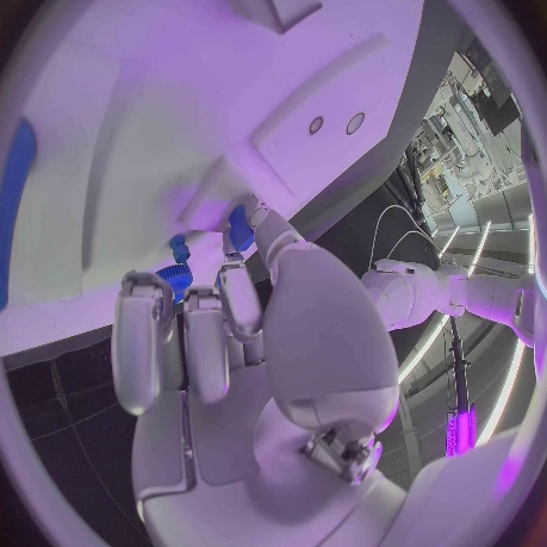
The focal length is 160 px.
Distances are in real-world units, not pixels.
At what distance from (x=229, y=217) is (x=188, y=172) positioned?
2.10 inches

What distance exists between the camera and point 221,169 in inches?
3.47

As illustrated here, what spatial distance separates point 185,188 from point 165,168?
0.02 metres

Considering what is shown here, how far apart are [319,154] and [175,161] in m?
0.12

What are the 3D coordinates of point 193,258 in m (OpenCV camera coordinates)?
(-0.087, -0.013, 0.162)

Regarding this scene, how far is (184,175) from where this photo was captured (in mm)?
77

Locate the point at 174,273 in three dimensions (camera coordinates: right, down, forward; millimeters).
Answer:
(-99, 0, 143)

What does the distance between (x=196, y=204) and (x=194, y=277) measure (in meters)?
0.13

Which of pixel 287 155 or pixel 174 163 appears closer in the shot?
pixel 174 163

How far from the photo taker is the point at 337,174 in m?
0.19

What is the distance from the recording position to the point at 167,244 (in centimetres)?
11.5

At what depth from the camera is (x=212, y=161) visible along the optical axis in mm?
82

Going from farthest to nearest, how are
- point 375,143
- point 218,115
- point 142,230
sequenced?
point 375,143
point 142,230
point 218,115

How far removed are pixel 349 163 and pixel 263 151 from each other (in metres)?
0.15

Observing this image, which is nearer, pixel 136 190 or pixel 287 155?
pixel 136 190

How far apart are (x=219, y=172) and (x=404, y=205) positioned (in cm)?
73.6

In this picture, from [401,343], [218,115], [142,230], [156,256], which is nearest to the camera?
[218,115]

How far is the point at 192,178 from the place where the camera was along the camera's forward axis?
0.271ft

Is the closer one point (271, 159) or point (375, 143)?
point (271, 159)

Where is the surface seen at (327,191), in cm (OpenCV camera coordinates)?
(8.4, -10.2, 23.0)

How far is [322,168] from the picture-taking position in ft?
0.50

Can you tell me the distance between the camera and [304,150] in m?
0.11

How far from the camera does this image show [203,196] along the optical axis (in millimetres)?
95
